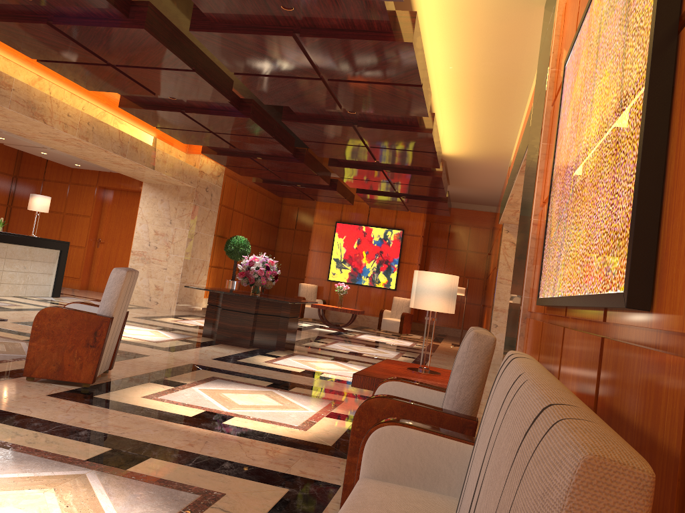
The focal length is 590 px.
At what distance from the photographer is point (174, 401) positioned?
461 cm

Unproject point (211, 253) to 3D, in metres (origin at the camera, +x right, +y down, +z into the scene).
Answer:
(-3.33, 0.53, 15.07)

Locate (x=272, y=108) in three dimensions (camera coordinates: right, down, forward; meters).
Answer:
(-1.31, -2.34, 11.13)

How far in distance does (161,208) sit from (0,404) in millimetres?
9708

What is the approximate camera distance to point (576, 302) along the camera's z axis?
2.13m

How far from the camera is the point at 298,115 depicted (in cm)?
846

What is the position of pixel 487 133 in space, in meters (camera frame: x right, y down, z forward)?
(2.64, -1.81, 10.81)

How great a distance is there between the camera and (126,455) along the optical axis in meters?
3.23

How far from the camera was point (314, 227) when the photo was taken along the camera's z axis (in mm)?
17355

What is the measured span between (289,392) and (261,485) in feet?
8.49

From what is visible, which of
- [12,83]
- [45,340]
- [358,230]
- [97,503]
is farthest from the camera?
[358,230]

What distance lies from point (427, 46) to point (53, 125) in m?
5.46

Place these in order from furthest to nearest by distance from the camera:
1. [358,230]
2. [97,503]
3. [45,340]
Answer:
1. [358,230]
2. [45,340]
3. [97,503]

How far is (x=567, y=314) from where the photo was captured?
8.71 feet

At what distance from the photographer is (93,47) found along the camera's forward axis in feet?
21.5

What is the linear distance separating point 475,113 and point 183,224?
6.84 meters

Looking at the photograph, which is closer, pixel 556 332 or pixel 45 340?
pixel 556 332

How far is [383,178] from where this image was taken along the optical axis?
38.4 feet

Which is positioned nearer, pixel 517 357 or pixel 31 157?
pixel 517 357

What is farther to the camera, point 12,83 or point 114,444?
point 12,83

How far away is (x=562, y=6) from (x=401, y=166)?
6244mm

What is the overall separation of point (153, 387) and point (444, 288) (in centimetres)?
260

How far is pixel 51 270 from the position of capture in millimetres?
11793
